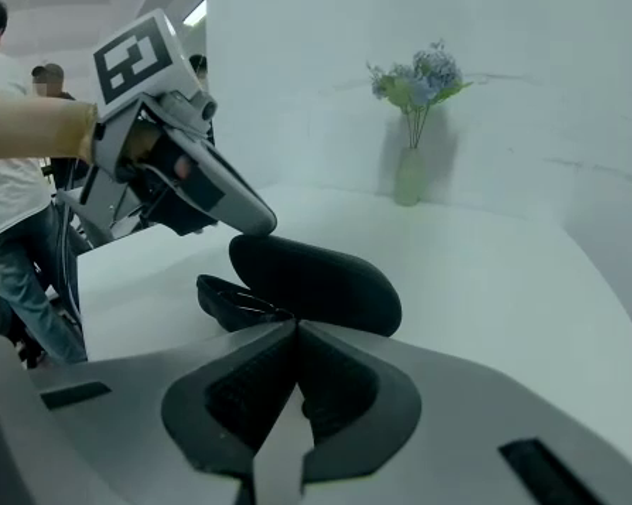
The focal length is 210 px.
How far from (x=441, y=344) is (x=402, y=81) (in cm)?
37.2

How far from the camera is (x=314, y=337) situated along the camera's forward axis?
10.2 cm

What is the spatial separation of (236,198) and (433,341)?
196 millimetres

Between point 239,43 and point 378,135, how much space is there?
64.4 cm

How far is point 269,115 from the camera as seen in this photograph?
611mm

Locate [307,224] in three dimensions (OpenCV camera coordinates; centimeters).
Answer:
(-1.6, -5.3, 39.9)

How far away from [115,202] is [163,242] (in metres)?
0.255

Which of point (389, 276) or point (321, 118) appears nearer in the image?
point (389, 276)

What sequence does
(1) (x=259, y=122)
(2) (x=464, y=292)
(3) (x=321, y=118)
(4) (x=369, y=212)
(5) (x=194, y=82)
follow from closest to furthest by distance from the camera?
1. (5) (x=194, y=82)
2. (2) (x=464, y=292)
3. (4) (x=369, y=212)
4. (3) (x=321, y=118)
5. (1) (x=259, y=122)

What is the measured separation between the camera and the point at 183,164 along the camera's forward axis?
11.6 cm

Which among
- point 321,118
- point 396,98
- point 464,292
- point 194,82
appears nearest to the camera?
point 194,82

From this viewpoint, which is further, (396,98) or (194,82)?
(396,98)

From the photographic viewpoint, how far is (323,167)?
59.2 centimetres

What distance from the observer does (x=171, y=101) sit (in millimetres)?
101

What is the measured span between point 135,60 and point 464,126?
1.749 ft

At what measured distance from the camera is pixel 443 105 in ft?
1.171

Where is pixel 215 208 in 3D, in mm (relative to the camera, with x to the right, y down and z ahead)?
(-68, -28, 134)

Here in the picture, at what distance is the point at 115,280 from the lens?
0.761 feet

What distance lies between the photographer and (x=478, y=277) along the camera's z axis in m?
0.233

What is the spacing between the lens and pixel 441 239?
321 millimetres

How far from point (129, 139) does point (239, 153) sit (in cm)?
77.2

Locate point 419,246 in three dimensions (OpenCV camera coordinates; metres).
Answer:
(0.154, -0.005, 0.307)

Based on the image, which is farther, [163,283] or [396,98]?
[396,98]
